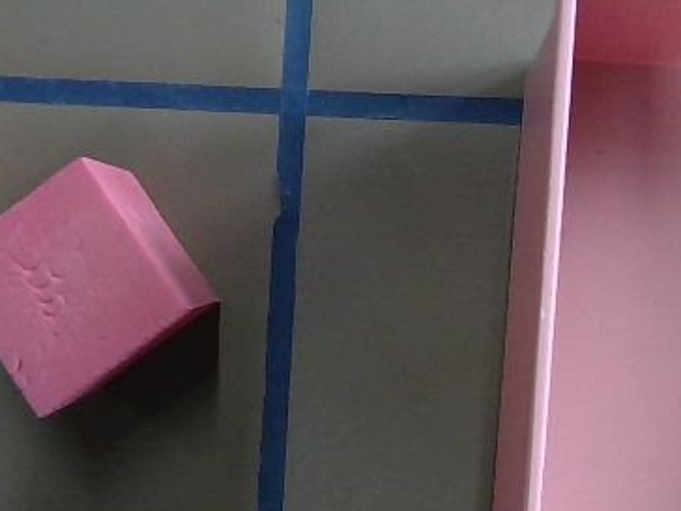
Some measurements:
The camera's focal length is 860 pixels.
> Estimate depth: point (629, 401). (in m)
About 0.327 m.
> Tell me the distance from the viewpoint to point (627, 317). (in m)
Point (627, 317) sits about 0.326 m away.
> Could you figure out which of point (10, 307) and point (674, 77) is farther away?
Point (674, 77), I'd say.
